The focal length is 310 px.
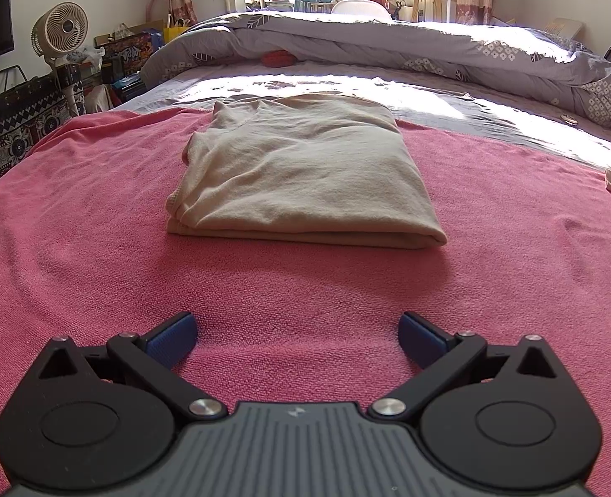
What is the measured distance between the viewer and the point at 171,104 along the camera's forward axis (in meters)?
0.51

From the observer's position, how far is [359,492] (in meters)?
0.04

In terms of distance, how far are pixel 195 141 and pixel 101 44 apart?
78.73 inches

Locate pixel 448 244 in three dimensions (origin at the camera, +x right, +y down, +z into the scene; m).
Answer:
(0.093, -0.002, 0.188)

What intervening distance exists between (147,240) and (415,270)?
168 mm

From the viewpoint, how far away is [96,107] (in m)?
1.21

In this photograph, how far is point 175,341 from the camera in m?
0.11

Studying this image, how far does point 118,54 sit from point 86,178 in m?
1.65

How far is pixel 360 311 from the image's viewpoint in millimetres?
149

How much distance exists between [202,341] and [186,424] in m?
0.08

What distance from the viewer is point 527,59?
643mm

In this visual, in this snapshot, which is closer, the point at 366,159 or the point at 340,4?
the point at 366,159

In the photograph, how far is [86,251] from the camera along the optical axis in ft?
0.58

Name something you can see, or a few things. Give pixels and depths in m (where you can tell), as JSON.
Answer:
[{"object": "folded beige garment", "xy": [306, 180], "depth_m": 0.212}, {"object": "grey sheet", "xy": [444, 92], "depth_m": 0.617}, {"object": "fan", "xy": [61, 29]}, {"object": "pink blanket", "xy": [89, 242], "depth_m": 0.183}]

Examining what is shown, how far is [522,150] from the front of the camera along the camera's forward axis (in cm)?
37.2

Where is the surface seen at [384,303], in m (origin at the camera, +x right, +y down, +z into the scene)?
(0.040, 0.028, 0.153)

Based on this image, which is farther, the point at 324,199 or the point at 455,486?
the point at 324,199
